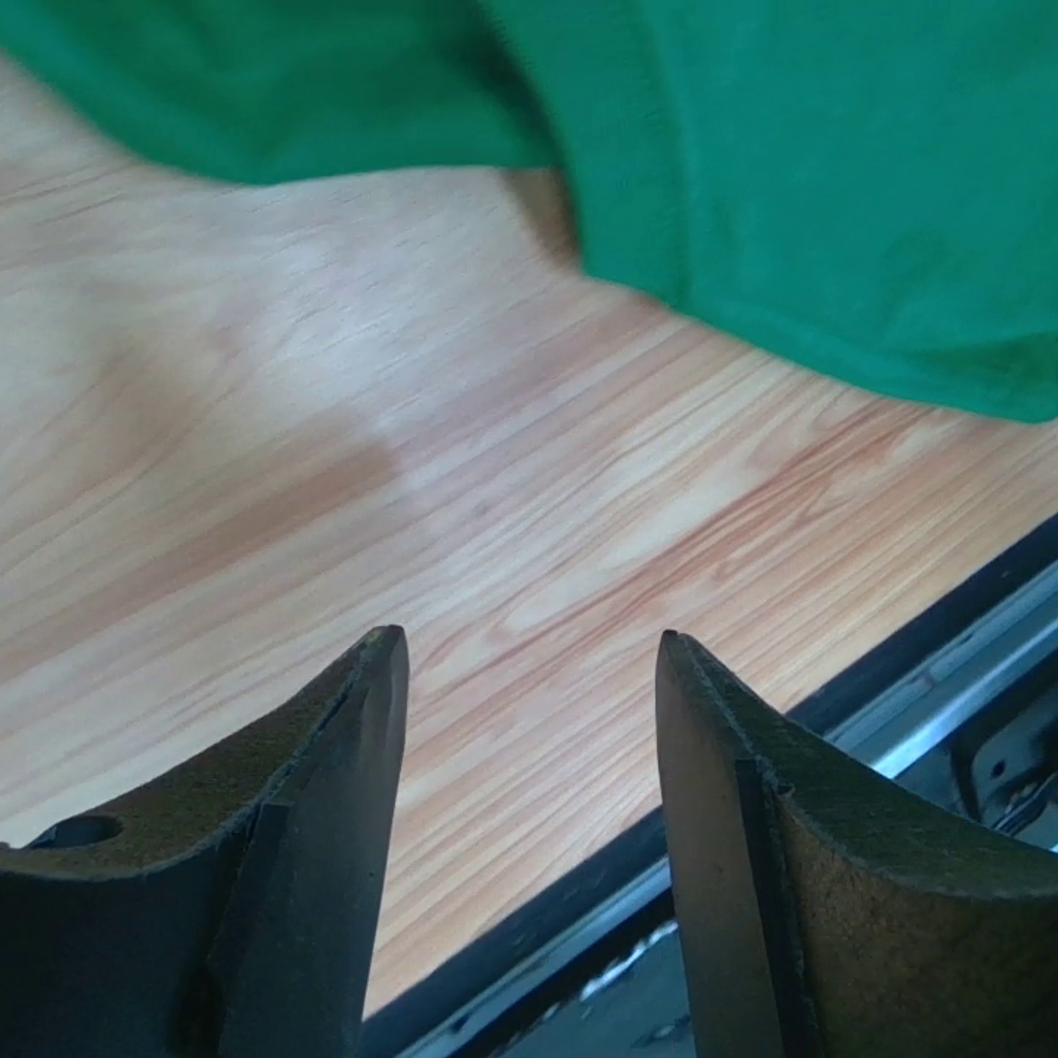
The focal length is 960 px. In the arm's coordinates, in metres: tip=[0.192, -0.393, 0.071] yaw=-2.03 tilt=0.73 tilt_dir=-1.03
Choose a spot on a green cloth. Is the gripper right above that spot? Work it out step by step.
Green cloth: pixel (969, 193)
Going straight down, the gripper lands at: (404, 553)
Gap right in the image ≈ 0.138 m
Gap up in the image ≈ 0.077 m
Image right, in the arm's axes = (cos(yaw), sin(yaw)) = (cos(-2.03), sin(-2.03)) = (-0.443, -0.896)
Image up, in the arm's axes = (-sin(yaw), cos(yaw)) = (0.896, -0.443)
Move = gap right × image right + gap up × image up = 0.138 × (-0.443, -0.896) + 0.077 × (0.896, -0.443) = (0.008, -0.158) m
Goal = tip + move = (0.192, -0.393) + (0.008, -0.158) = (0.200, -0.551) m
Length of the move = √(0.008² + (-0.158)²) = 0.158 m
Lined up (within 0.02 m)? 0.158 ≥ 0.02, so no
